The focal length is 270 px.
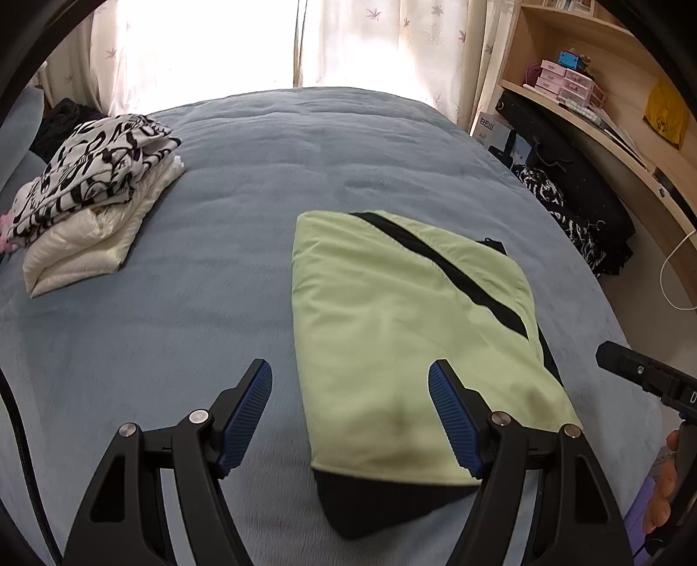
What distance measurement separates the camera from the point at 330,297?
230 mm

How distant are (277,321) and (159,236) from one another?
0.240 m

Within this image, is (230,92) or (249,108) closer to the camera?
(249,108)

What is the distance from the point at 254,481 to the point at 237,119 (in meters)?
0.783

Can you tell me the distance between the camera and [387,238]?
28.4 centimetres

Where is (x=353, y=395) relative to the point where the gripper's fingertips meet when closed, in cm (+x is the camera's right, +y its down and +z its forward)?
(0.5, 3.5, 4.9)

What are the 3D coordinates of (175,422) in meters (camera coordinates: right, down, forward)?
(-0.153, 0.113, 0.184)

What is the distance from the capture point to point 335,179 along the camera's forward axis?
1.407ft

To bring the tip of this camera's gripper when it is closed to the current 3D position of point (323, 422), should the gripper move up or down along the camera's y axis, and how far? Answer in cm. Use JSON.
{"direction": "down", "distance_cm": 5.3}

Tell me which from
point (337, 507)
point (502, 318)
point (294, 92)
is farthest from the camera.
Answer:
point (294, 92)

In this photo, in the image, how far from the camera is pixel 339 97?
0.763 meters

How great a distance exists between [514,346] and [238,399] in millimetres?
277

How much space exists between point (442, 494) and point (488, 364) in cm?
13.4

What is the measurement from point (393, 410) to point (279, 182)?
1.262 ft

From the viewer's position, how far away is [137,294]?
0.257m

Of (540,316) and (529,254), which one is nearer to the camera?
(540,316)

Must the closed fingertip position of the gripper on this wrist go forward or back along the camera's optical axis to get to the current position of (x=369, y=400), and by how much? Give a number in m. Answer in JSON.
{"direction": "forward", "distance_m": 0.047}

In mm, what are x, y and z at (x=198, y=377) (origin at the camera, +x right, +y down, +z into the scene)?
(-138, 76, 215)

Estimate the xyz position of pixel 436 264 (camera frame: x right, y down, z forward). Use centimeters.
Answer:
(9.9, -3.4, 28.3)

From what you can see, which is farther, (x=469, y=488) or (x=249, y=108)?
(x=249, y=108)

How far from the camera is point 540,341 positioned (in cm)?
25.6

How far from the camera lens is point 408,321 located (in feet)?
0.741

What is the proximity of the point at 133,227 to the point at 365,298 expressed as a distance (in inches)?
13.74

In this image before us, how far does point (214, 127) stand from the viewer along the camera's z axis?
1.754 feet

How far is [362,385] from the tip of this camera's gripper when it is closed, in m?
0.062

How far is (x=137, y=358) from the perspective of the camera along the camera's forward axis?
0.212m

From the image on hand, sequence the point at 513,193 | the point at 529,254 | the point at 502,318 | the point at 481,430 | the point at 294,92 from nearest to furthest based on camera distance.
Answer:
the point at 481,430
the point at 502,318
the point at 529,254
the point at 513,193
the point at 294,92
